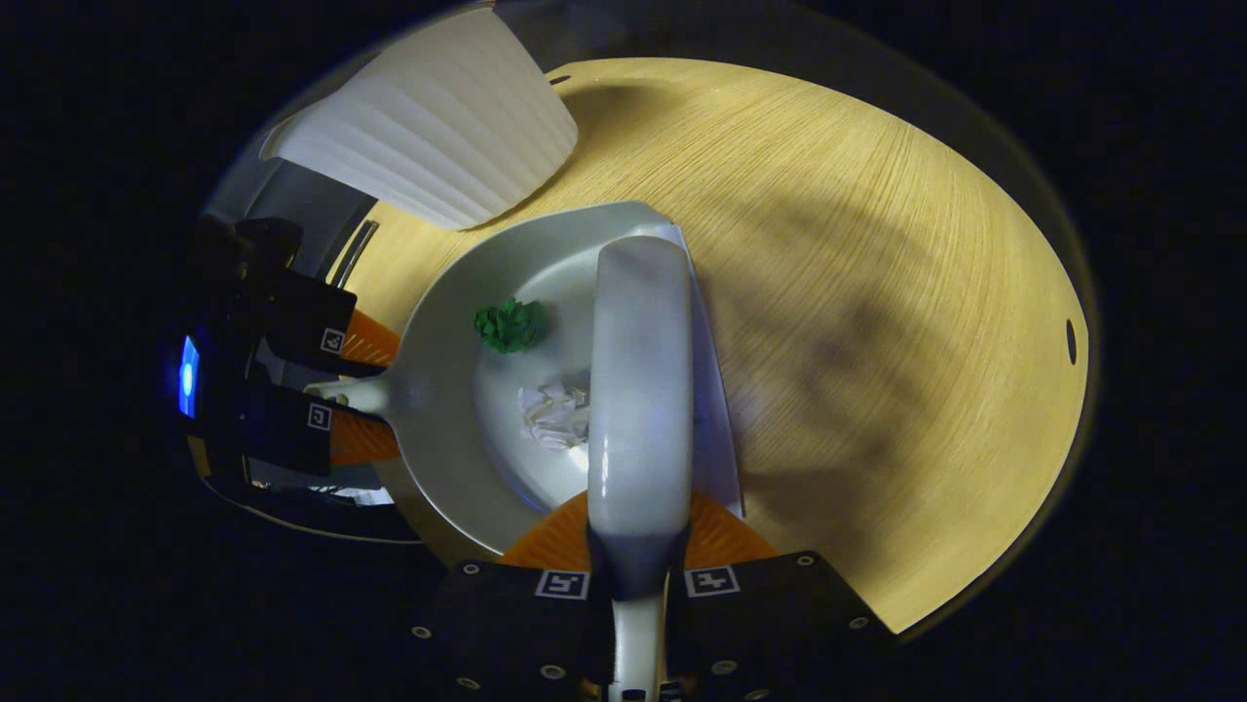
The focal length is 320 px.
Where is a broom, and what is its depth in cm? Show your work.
Pixel: (639, 381)
Edge pixels: (589, 468), (692, 470)
Size in the image = √((692 − 589)² + (470 − 468)²) = 103 px
True size ≈ 3.4 cm
Depth = focal length × true size / size in the image = 320 × 3.4 / 103 = 10.6 cm
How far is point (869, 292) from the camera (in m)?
0.145
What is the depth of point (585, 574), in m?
0.071
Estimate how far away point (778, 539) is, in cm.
14.8
